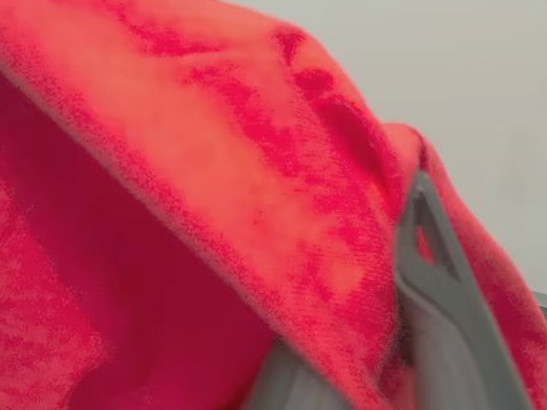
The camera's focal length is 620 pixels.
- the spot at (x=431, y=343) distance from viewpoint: 7.4 cm
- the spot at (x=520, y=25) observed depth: 54.6 cm
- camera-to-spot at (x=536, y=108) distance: 58.1 cm
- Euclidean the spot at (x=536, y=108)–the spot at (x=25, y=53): 57.8 cm
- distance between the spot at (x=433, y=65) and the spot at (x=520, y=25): 10.1 cm
